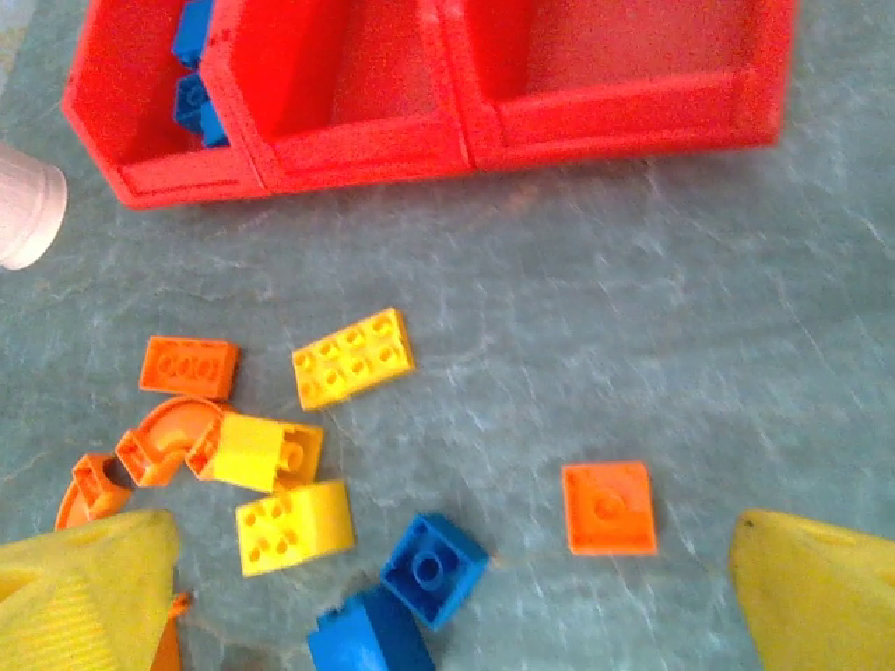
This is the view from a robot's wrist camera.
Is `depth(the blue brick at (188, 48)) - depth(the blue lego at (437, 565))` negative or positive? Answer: positive
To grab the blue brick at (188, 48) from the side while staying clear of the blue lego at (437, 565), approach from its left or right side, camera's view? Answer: left
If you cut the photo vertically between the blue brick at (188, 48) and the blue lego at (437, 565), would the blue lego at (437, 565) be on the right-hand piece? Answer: yes
